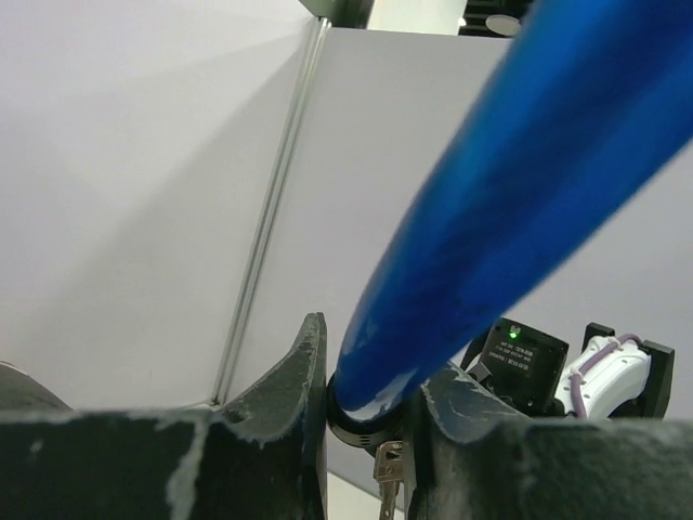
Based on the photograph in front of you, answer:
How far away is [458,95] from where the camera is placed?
93.1cm

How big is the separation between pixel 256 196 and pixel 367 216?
0.27m

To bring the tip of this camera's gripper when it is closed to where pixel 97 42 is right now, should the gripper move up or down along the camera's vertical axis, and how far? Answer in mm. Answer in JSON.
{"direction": "up", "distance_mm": 342}

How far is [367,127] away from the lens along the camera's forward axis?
1.03 meters

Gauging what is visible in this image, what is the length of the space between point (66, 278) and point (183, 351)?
324mm

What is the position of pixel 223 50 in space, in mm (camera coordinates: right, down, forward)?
(-234, -401, 910)

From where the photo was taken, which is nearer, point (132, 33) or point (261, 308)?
point (132, 33)

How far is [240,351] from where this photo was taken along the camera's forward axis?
3.798 feet

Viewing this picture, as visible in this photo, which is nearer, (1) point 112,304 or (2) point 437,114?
(1) point 112,304

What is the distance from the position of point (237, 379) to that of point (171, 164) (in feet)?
1.79

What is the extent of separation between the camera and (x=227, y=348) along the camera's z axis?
45.24 inches

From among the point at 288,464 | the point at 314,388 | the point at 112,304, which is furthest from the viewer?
the point at 112,304

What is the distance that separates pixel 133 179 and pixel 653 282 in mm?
891

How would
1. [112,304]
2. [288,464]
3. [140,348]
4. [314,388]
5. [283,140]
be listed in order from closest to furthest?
[288,464]
[314,388]
[112,304]
[140,348]
[283,140]

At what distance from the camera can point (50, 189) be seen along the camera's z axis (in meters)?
0.72

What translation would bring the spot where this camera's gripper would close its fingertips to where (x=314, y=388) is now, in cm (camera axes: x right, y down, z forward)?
(-1.4, 0.6, -5.5)

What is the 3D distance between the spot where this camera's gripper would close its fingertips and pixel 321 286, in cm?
91.4

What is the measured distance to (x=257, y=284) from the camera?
114.9 centimetres

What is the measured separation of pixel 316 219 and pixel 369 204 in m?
0.14

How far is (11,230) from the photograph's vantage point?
0.69 metres

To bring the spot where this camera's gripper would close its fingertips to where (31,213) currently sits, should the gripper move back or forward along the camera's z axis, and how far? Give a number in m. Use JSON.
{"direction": "forward", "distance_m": 0.556}

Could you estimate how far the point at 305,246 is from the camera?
108.9cm

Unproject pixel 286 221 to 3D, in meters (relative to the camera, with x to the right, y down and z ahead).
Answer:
(-0.141, -0.091, 1.124)

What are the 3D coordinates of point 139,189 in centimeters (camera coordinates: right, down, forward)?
(-36.1, -12.4, 84.0)

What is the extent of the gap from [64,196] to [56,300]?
0.551 ft

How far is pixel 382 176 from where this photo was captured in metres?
1.00

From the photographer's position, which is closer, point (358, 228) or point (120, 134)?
point (120, 134)
